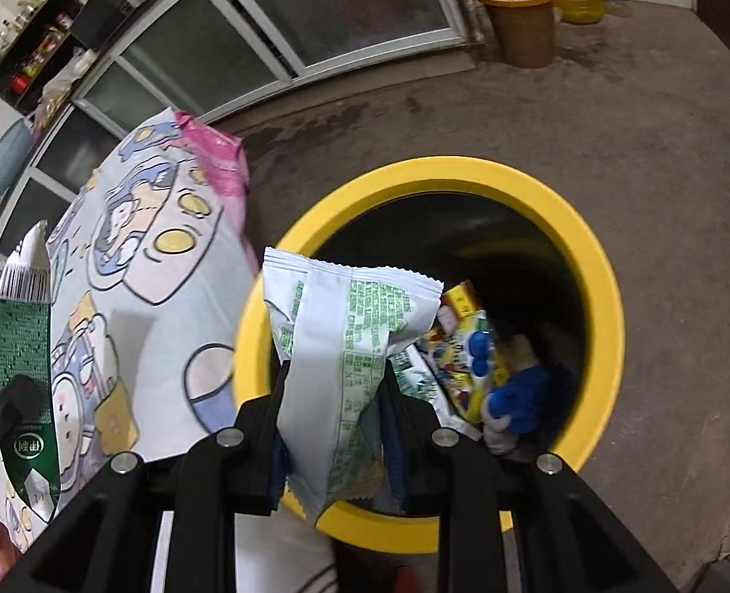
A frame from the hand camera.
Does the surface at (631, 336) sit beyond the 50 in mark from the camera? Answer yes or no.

no

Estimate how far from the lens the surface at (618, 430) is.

19.3 in

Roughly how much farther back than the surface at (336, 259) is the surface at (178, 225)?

2.0 in

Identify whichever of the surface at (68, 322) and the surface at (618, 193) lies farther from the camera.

the surface at (618, 193)

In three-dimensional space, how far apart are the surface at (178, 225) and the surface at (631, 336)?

30.3 in

